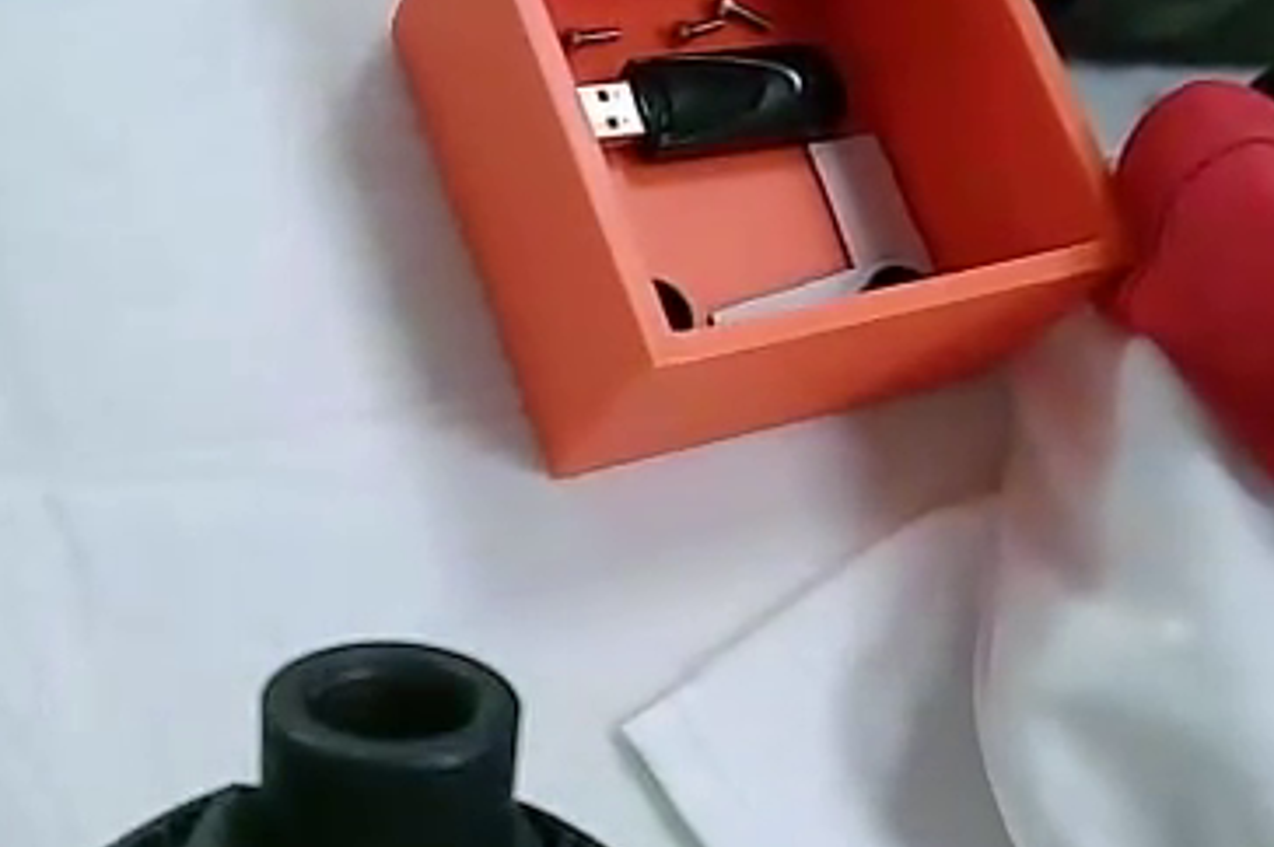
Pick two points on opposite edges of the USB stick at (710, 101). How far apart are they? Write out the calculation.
Actual size ≈ 1.9 cm
Endpoints: (706, 54), (715, 151)
Size in pixels = √((715 - 706)² + (151 - 54)²) = 97 px
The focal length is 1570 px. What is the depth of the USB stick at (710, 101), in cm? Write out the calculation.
Depth = focal length × actual size / size in pixels = 1570 × 1.9 / 97 = 30.8 cm
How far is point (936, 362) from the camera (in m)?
0.30
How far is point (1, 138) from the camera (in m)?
0.29
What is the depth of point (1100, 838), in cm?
26.5
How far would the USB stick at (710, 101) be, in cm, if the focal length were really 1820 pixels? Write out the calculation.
Depth = focal length × actual size / size in pixels = 1820 × 1.9 / 97 = 35.6 cm
